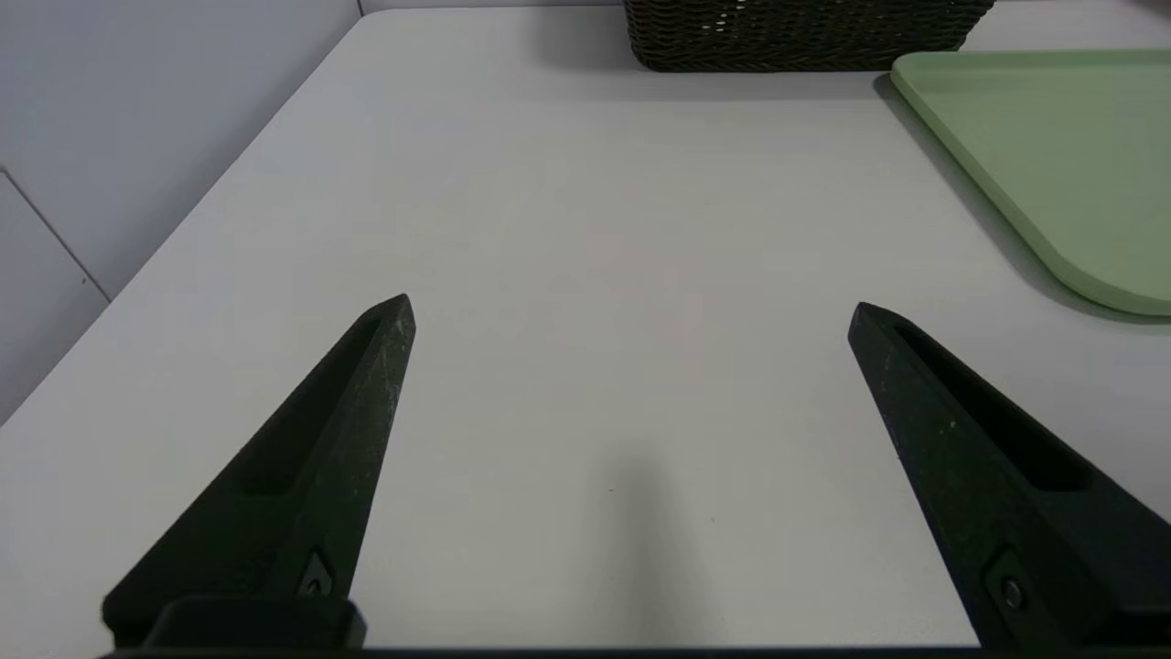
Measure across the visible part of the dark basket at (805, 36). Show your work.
True span ≈ 23.8 cm
Edge pixels: (628, 36), (966, 36)
Span in the image = 966 - 628 = 338 px
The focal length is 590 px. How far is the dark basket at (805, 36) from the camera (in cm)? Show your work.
Distance = focal length * true span / span in the image = 590 * 23.8 / 338 = 41.5 cm
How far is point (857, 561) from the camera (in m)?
0.177
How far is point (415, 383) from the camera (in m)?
0.231
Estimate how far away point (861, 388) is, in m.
0.223
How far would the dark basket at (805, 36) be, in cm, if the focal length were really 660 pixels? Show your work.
Distance = focal length * true span / span in the image = 660 * 23.8 / 338 = 46.5 cm
